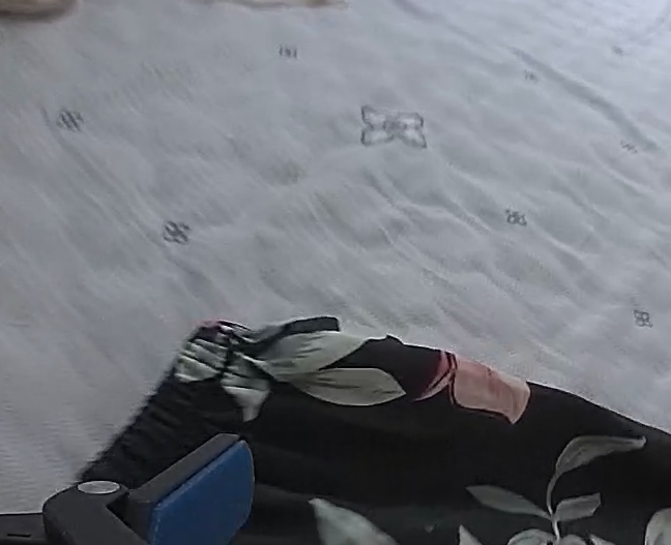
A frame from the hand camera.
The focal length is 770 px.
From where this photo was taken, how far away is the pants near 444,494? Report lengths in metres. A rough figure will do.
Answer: 0.24
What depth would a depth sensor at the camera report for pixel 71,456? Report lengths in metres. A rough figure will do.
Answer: 0.23
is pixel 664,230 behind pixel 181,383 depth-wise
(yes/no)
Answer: Yes
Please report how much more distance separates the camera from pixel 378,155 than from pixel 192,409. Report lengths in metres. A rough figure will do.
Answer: 0.15
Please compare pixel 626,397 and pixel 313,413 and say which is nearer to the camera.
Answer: pixel 313,413
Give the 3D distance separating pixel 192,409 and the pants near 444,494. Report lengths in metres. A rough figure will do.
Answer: 0.08
